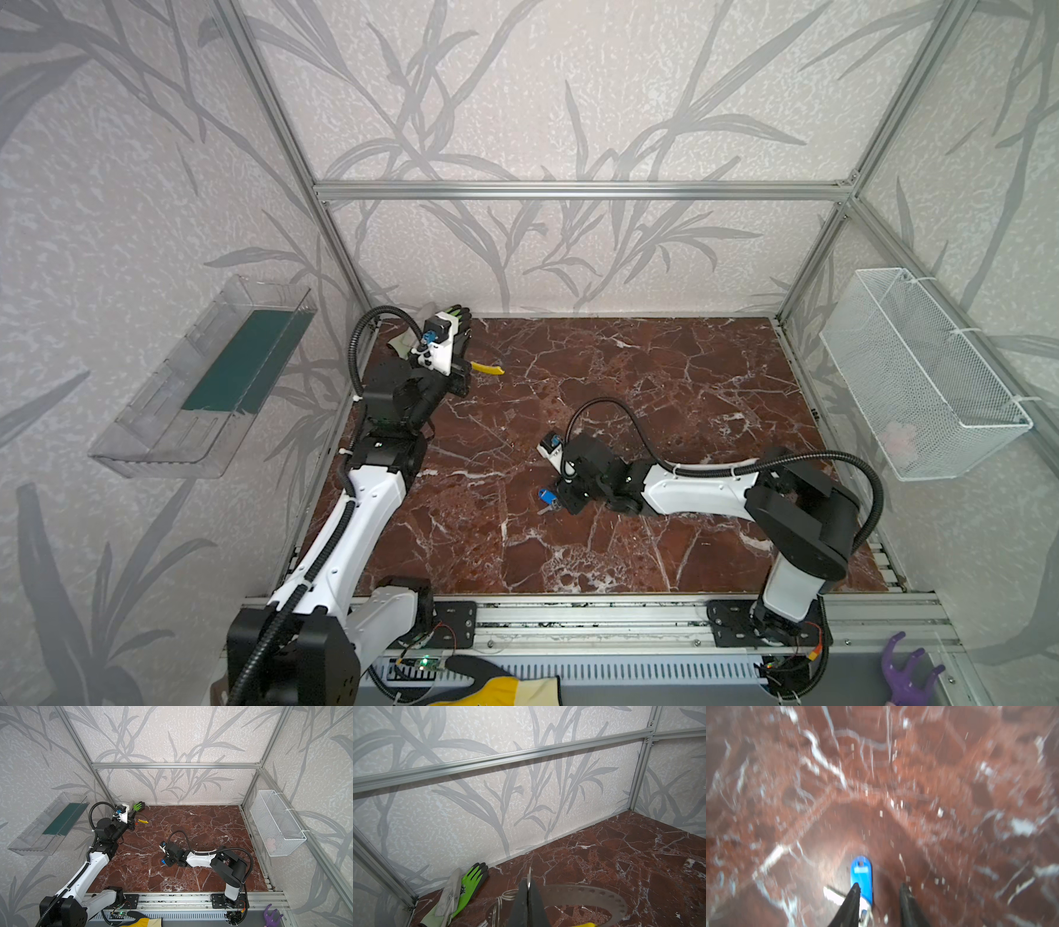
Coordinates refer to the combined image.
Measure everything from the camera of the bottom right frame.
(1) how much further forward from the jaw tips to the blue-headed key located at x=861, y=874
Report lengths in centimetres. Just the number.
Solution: 2.7
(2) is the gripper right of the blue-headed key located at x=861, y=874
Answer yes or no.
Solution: yes
